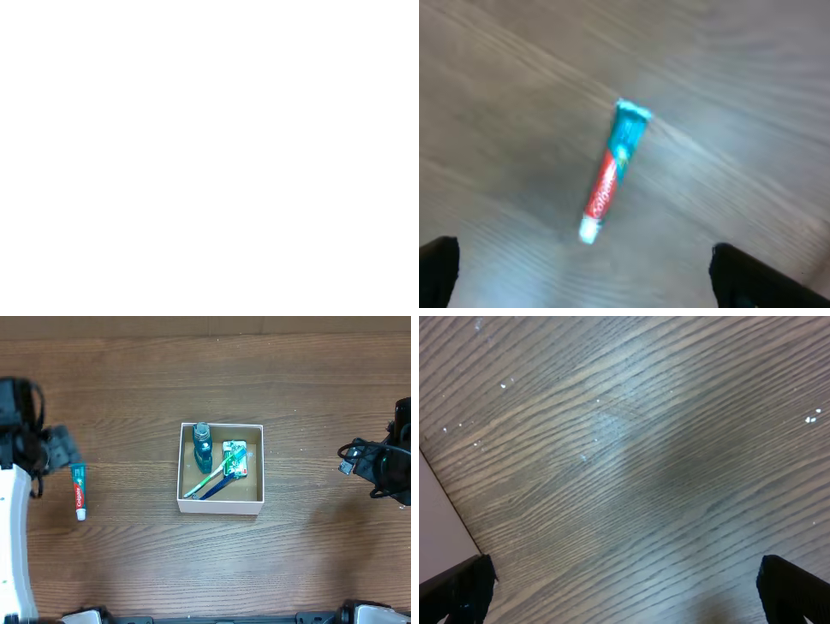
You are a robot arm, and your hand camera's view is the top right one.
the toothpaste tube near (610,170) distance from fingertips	7.3 in
